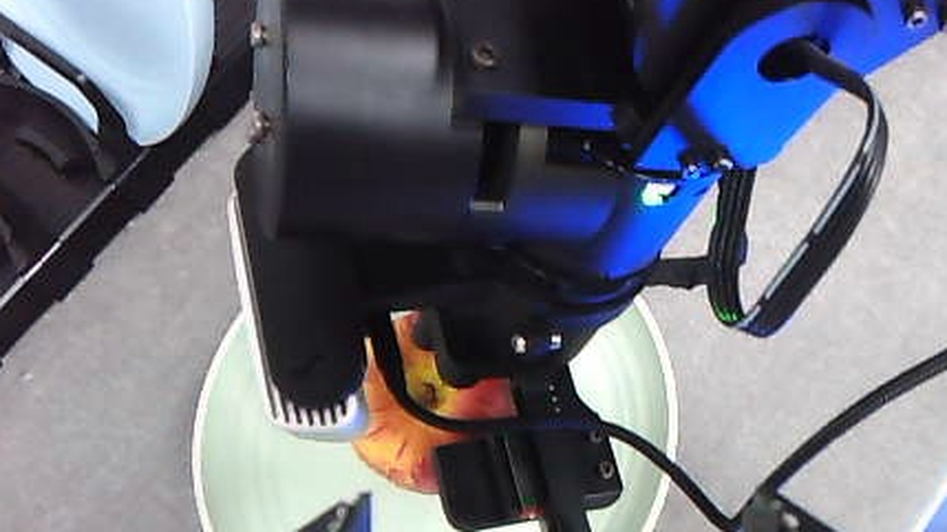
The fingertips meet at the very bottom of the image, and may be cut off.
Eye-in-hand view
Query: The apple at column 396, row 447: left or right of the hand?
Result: left
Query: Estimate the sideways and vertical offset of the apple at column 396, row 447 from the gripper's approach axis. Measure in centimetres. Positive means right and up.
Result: (-6, -11)
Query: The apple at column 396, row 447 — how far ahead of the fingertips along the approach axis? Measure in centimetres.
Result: 23
